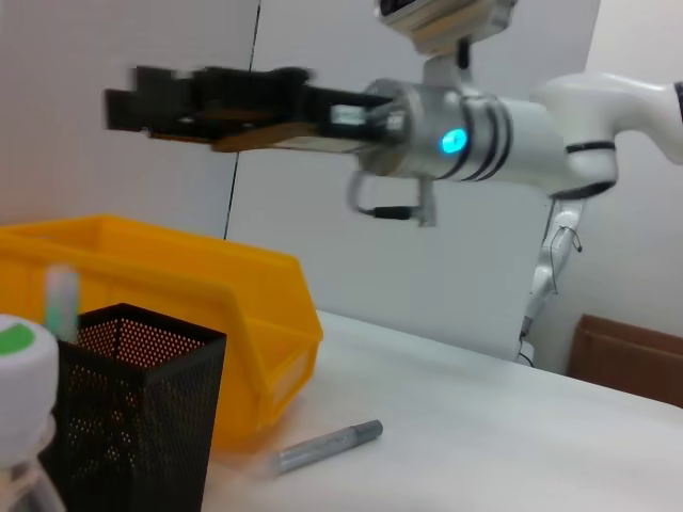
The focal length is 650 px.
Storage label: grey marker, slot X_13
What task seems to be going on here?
The robot seems to be tidying pens or markers into a black mesh holder.
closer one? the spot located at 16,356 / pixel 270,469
The spot located at 16,356 is closest.
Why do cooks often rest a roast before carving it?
Resting helps the meat keep more of its juices when it is cut.
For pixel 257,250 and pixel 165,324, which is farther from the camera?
That's pixel 257,250.
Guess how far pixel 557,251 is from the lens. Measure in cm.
Around 226 centimeters.
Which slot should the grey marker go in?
The grey marker should go in slot X_13.
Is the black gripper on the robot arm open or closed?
It's hard to tell, because the gripper is blurred and seen from the side.
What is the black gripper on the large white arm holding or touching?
Nothing that can be seen
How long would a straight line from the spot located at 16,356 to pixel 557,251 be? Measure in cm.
It comes to 230 centimeters.
